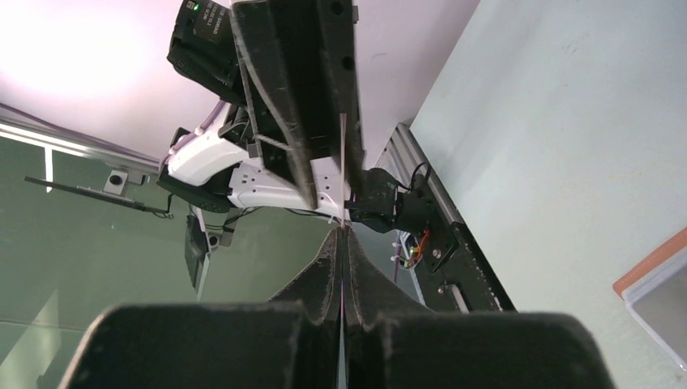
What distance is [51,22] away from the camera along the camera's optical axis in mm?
618

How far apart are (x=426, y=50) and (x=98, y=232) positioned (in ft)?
3.744

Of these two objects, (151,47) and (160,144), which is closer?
(151,47)

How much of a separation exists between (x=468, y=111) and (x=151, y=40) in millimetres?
594

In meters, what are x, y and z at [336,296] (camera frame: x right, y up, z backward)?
(-0.002, -0.023, -0.079)

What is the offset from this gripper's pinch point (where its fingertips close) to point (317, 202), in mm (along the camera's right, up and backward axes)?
(-13, 13, -29)

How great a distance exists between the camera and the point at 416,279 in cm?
58.7

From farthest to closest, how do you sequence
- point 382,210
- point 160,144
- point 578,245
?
point 160,144, point 382,210, point 578,245

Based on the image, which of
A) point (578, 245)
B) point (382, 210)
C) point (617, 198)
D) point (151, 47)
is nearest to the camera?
point (617, 198)

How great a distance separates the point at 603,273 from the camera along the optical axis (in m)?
0.312

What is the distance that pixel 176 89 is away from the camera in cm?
71.5

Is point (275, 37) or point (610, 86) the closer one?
point (275, 37)

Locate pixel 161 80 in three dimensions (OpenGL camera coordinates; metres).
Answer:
(-0.373, 0.230, -0.700)

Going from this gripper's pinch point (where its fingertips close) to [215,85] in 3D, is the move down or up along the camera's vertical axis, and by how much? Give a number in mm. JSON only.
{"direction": "up", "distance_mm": 113}

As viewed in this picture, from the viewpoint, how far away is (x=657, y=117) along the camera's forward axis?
1.003 feet

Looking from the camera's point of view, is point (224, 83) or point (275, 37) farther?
point (224, 83)

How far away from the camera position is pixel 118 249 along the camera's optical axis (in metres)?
1.160

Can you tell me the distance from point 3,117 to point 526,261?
3.250ft

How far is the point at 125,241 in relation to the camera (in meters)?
1.158

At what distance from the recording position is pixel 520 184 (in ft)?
1.416

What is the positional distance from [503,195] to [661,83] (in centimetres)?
19.2

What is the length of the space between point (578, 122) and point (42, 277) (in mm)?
1473

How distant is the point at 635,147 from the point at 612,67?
0.100 meters

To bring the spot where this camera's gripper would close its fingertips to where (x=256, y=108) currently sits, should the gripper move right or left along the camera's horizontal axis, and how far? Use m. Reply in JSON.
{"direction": "left", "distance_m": 0.053}

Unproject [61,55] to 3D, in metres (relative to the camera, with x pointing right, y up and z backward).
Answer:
(-0.542, 0.264, -0.656)

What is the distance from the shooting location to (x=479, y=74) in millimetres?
582

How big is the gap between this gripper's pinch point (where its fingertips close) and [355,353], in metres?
0.100
